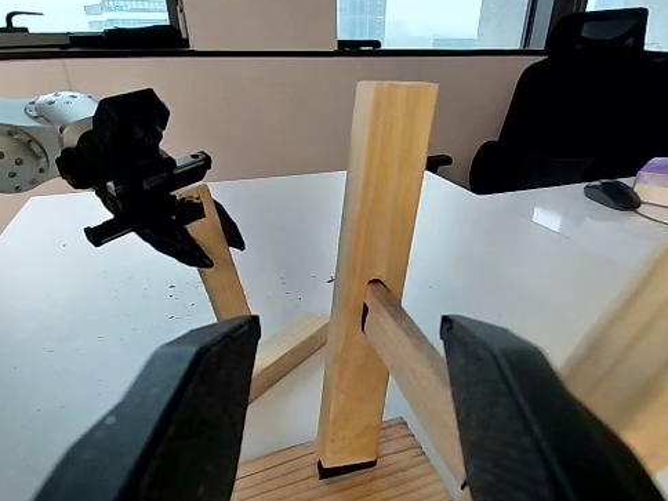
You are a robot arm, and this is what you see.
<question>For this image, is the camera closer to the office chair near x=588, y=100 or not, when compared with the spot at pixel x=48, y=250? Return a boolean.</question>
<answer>false</answer>
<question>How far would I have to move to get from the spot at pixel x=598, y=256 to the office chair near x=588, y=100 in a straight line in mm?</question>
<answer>~1062 millimeters</answer>
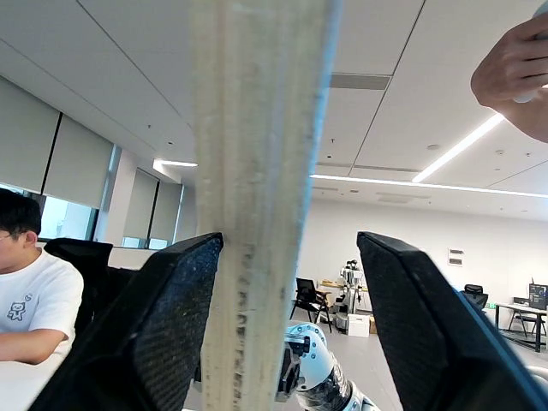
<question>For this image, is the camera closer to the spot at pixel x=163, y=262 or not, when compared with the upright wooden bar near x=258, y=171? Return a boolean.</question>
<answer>true</answer>
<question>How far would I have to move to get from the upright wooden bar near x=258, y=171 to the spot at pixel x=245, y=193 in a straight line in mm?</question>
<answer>~9 millimeters</answer>
